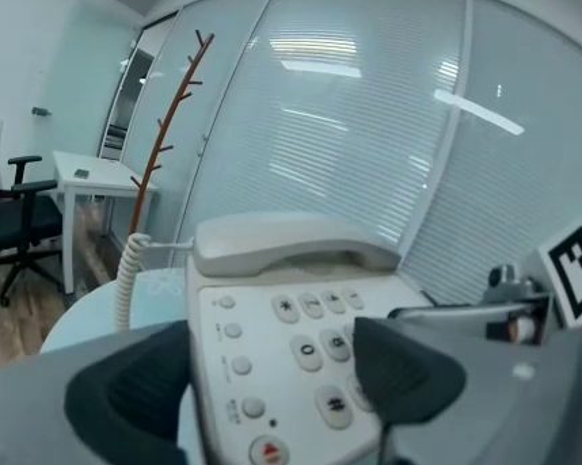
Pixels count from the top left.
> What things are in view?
Telephone, coat rack, desk, office chair, round table, blinds, gripper
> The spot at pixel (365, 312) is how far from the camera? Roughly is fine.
Roughly 110 mm from the viewpoint.
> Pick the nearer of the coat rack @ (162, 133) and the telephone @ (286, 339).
It's the telephone.
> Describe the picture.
A gripper is close to a white corded telephone on a round table, in an office with glass walls and blinds.
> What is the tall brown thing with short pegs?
It is a wooden coat rack.
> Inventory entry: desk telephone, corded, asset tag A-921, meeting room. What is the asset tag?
A-921
